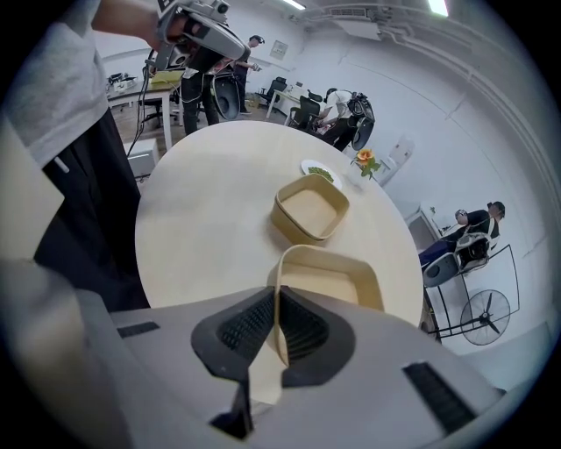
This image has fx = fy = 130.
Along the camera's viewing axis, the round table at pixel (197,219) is 202 millimeters out.
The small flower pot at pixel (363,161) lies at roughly 413 millimeters from the camera.
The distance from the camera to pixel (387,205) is 545 millimeters.
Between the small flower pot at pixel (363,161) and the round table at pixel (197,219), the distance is 536 millimeters.
